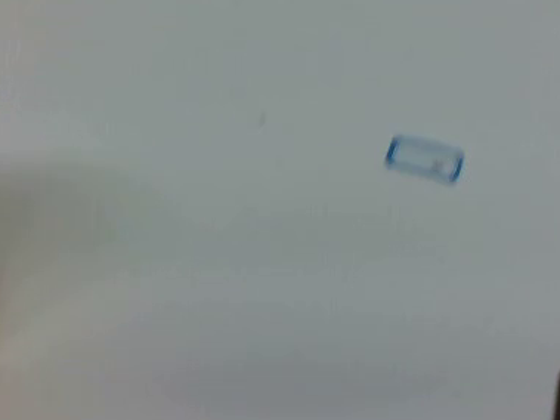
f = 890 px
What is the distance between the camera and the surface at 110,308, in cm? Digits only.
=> 40.5
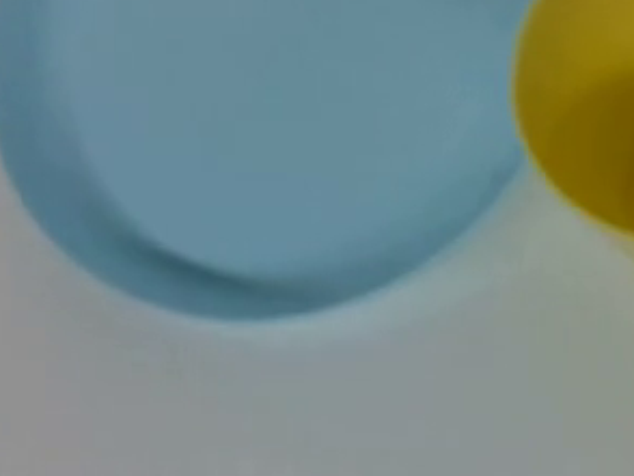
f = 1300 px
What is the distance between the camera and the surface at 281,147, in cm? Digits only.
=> 40.5
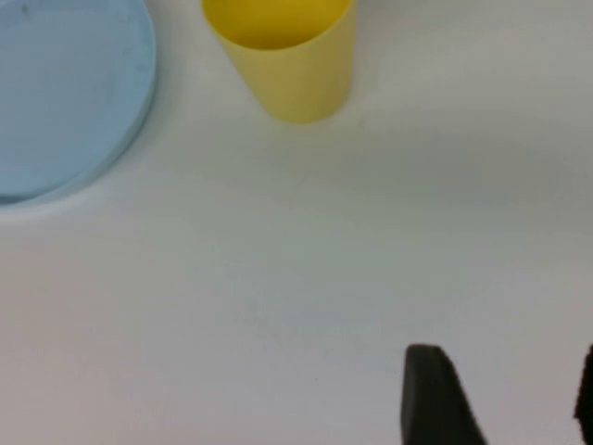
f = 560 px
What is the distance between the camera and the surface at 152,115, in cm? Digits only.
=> 37.1
